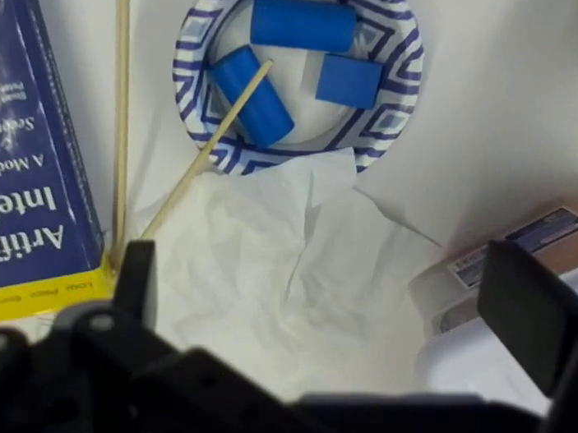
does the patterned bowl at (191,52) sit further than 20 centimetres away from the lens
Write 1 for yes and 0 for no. 1
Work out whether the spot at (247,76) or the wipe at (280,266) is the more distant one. wipe at (280,266)
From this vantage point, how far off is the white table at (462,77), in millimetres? 424
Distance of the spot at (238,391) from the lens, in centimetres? 9.0
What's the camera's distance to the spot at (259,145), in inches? 15.5
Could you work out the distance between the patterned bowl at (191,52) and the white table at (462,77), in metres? 0.188
